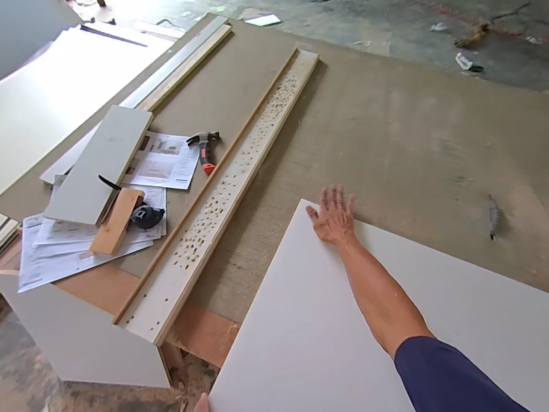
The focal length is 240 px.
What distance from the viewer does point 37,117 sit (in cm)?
171.8

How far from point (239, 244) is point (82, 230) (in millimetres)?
405

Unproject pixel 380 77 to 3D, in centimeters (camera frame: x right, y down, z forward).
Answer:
(43.0, -52.0, 99.1)

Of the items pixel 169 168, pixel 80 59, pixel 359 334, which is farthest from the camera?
pixel 80 59

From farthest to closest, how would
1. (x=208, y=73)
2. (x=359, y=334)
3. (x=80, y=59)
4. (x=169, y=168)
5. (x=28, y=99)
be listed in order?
(x=80, y=59), (x=28, y=99), (x=208, y=73), (x=169, y=168), (x=359, y=334)

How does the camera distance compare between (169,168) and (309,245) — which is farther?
(169,168)

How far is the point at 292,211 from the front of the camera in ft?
2.262

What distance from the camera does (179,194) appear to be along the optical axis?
2.309ft

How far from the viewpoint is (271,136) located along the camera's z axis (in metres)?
0.810

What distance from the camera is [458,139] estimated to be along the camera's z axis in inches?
32.51

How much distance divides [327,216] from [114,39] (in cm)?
257.7

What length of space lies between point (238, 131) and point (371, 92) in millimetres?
557

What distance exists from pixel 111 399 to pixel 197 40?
1633 millimetres

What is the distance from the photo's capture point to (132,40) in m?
2.148

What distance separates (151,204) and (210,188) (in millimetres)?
166

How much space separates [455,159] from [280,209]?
1.957 ft

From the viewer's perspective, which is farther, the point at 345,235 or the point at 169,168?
the point at 169,168

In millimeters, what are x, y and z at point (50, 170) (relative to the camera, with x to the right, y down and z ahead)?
(-633, -101, 690)

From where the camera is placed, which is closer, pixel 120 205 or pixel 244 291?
pixel 244 291

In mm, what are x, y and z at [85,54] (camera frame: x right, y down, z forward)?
(-1567, -1257, 2018)

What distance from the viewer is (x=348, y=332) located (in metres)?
0.511

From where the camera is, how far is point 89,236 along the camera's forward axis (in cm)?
62.2

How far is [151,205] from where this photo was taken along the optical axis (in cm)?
68.0
